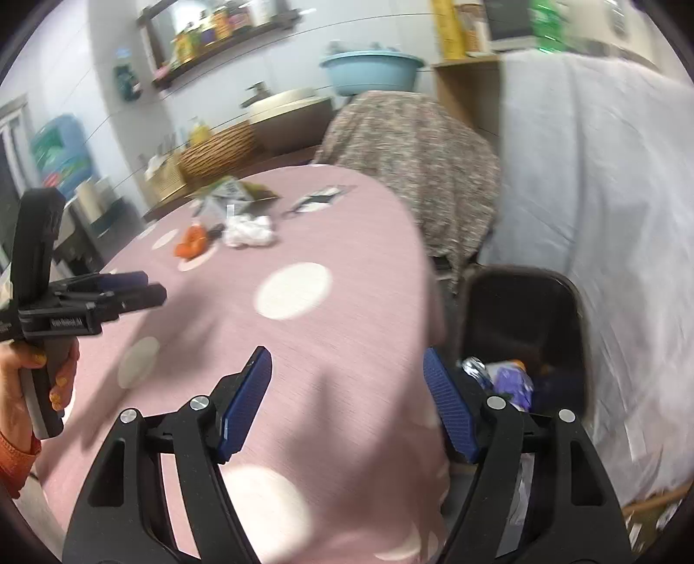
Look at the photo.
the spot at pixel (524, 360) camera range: 47cm
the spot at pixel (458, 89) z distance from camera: 89cm
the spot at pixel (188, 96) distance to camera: 90cm
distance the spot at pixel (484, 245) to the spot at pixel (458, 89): 72cm
